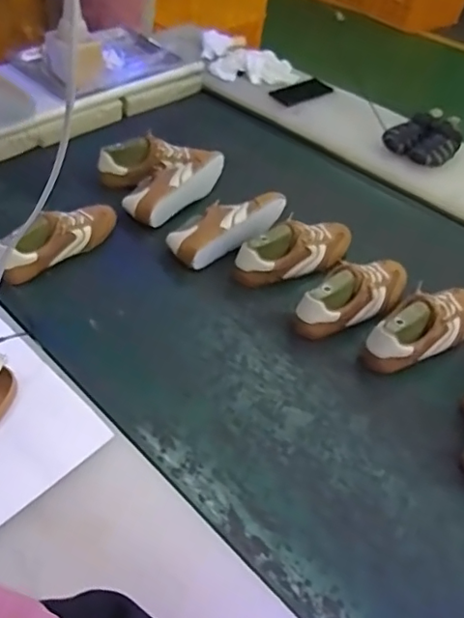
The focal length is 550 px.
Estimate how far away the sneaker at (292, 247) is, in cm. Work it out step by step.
Opposite edges: (234, 264), (350, 231)
Real span across the line of sight ≈ 22.0 cm
Apparent span = √((350 − 234)² + (264 − 231)²) = 121 px
Depth = focal length × real span ÷ apparent span = 550 × 22.0 ÷ 121 = 100.0 cm
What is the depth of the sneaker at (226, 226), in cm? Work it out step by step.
Opposite edges: (176, 257), (282, 193)
Real span across the line of sight ≈ 23.0 cm
Apparent span = √((282 − 176)² + (257 − 193)²) = 124 px
Depth = focal length × real span ÷ apparent span = 550 × 23.0 ÷ 124 = 102.0 cm
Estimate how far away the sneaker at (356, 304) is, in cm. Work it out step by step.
Opposite edges: (293, 320), (407, 274)
Real span across the line of sight ≈ 20.7 cm
Apparent span = √((407 − 293)² + (320 − 274)²) = 123 px
Depth = focal length × real span ÷ apparent span = 550 × 20.7 ÷ 123 = 92.6 cm
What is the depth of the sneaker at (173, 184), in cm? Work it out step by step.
Opposite edges: (130, 215), (222, 153)
Real span across the line of sight ≈ 22.5 cm
Apparent span = √((222 − 130)² + (215 − 153)²) = 111 px
Depth = focal length × real span ÷ apparent span = 550 × 22.5 ÷ 111 = 111.5 cm
